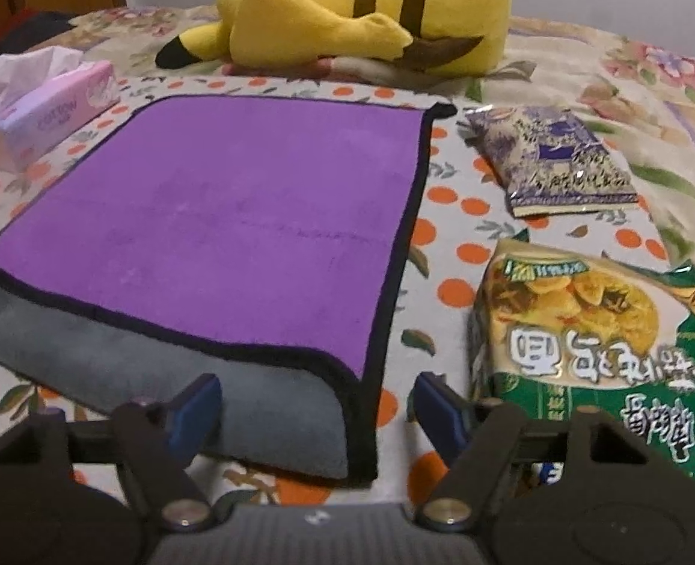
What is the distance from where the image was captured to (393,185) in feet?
0.977

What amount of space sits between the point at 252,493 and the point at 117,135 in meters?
0.352

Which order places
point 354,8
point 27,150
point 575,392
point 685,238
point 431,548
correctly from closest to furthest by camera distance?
point 431,548 < point 575,392 < point 685,238 < point 27,150 < point 354,8

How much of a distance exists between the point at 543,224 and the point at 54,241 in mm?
334

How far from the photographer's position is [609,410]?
14.3 cm

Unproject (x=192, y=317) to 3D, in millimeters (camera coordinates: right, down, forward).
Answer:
(-80, 18, 219)

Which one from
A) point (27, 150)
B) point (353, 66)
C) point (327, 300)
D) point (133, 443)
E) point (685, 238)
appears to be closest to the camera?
point (133, 443)

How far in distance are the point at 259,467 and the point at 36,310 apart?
15.5 cm

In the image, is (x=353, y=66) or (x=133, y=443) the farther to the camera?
(x=353, y=66)

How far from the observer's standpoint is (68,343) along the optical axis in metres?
0.189

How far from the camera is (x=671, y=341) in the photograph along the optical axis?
0.162m

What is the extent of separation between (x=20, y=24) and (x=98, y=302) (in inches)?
34.69

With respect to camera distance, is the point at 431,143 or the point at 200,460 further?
the point at 431,143

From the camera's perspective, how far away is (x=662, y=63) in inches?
22.89

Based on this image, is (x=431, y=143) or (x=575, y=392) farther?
(x=431, y=143)

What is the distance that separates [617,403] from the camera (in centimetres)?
14.4

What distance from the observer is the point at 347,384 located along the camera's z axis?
16.3cm

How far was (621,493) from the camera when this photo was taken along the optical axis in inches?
2.12

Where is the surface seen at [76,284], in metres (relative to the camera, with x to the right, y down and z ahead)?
(-0.163, 0.002, 0.233)

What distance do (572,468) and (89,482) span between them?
170mm

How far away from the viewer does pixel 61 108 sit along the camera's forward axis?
0.361 m

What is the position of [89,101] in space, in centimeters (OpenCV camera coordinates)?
(-27.6, -19.6, 39.4)

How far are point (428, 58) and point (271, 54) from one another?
0.181 metres
